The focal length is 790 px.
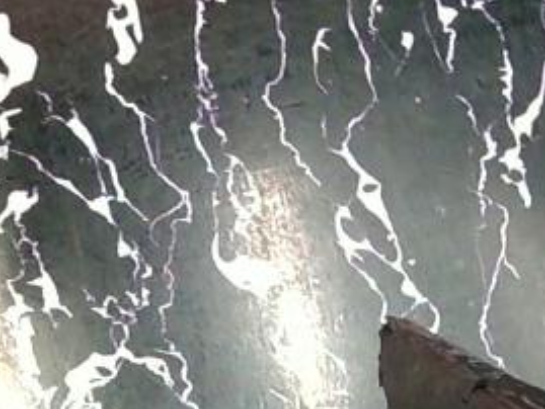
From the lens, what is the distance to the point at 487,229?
0.367 m

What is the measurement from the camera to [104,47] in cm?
32.6

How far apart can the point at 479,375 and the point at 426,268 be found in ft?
0.824

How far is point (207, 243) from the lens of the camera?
1.108 ft

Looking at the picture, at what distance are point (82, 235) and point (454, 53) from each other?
0.181m

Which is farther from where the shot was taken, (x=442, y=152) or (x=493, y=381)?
(x=442, y=152)

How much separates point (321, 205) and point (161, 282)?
77 mm

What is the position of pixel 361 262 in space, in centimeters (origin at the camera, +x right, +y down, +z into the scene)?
(3.8, 2.5, 35.4)

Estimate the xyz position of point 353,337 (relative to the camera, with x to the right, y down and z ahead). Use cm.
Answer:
(3.5, 5.8, 35.3)

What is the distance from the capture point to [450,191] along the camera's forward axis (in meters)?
0.362

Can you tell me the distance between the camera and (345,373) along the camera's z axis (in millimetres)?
353

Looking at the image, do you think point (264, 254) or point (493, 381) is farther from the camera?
point (264, 254)

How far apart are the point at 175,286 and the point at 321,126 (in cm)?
9.3

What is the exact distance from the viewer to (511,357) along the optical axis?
0.371 metres

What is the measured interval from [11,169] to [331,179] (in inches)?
5.38

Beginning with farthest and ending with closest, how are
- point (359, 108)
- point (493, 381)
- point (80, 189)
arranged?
point (359, 108)
point (80, 189)
point (493, 381)

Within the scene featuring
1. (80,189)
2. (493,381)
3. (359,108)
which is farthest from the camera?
(359,108)

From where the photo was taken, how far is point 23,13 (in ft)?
1.044

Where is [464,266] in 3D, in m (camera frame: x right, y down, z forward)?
(0.084, 0.028, 0.365)

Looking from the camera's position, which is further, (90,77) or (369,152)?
(369,152)

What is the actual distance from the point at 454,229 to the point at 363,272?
0.045m

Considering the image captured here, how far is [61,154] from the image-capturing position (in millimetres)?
323

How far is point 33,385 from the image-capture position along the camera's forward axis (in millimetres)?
321
